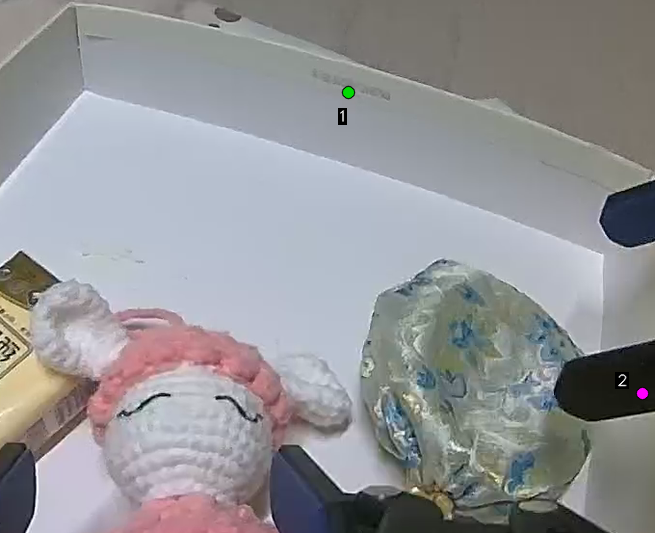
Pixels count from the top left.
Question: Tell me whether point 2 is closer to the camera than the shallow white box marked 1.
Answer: yes

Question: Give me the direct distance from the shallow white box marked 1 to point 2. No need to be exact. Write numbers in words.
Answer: nineteen centimetres

